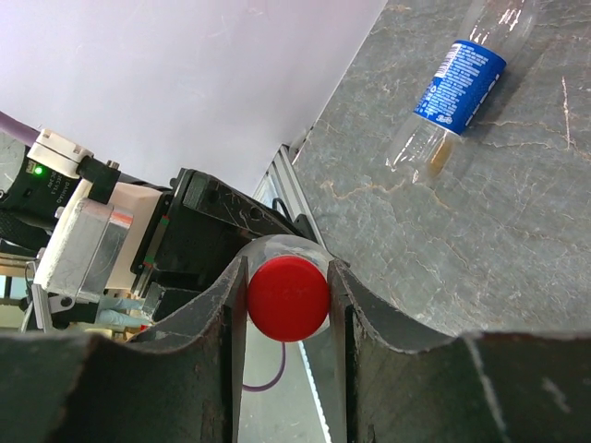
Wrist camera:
- What distance separates the blue-labelled bottle seen at 459,83 from the camera? Report lengths in cm. A rough figure will do. Spell it out.
- thirty-four centimetres
- Range to the spot at pixel 291,126? Report lengths in cm. A rough figure will do. Spell it out.
- seventy-five centimetres
- I want the one farther from the camera, the spot at pixel 154,294 or the spot at pixel 287,357.
- the spot at pixel 287,357
- If you stretched a string from the spot at pixel 449,383 straight to the blue-labelled bottle seen at 459,83, how long would it be? Report lengths in cm. A rough figure will do. Spell it out.
- thirty-six centimetres
- Taking depth into account, what's the distance between the spot at pixel 150,146 and the spot at pixel 154,294? Report lengths in cm. A rough figure will do. Spell it out.
- fifty-eight centimetres
- Guess how far the spot at pixel 584,217 is from the lens. Report lengths in cm. A rough figure will do. Spell it out.
- twenty-eight centimetres
